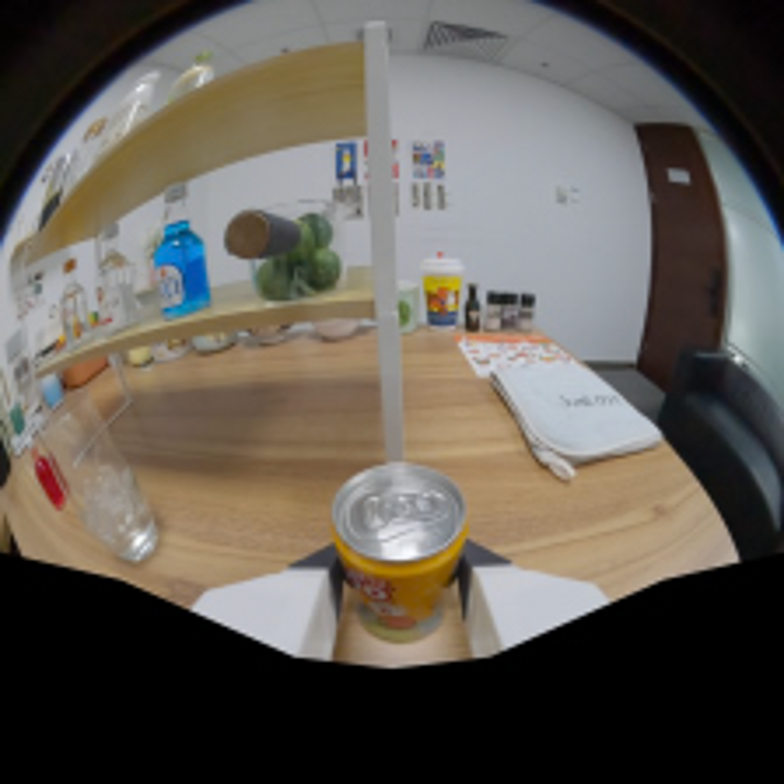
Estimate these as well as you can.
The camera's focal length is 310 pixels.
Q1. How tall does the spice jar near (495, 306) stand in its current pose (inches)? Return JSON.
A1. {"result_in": 3.0}

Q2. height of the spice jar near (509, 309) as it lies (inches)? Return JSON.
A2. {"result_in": 3.0}

